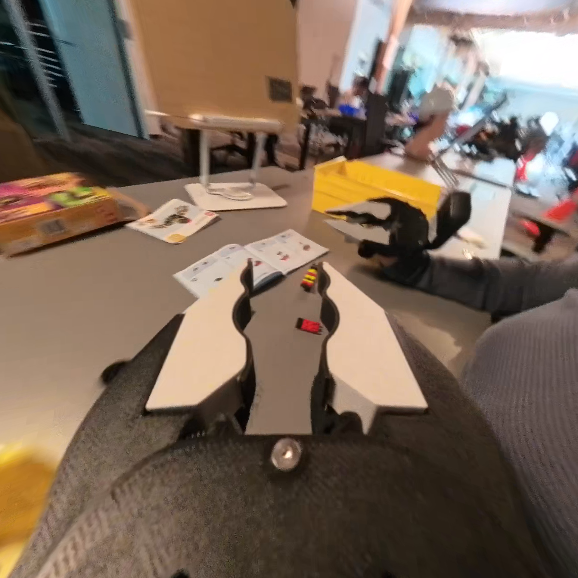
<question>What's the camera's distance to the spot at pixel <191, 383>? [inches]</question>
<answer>2.7 in</answer>
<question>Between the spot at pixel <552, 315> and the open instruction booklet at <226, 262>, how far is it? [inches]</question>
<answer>15.2 in</answer>
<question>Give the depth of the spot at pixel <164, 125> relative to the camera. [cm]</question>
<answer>398.7 cm</answer>
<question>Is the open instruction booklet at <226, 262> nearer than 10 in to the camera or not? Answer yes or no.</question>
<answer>no</answer>
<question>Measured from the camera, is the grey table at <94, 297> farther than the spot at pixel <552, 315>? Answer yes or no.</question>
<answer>yes</answer>
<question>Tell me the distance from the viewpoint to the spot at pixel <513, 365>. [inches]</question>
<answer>8.6 in</answer>
